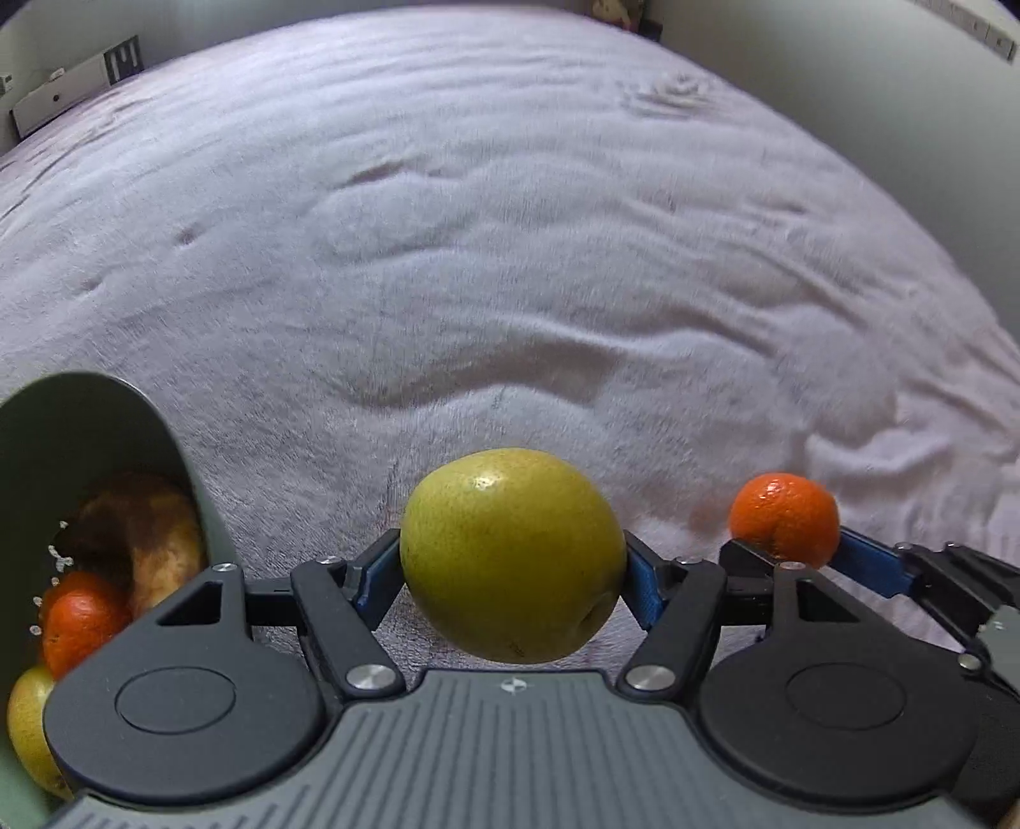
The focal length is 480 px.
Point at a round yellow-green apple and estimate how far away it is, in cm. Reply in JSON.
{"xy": [514, 555], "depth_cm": 10.9}
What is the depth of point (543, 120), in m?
0.44
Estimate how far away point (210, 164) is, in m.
0.38
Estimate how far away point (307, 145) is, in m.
0.39
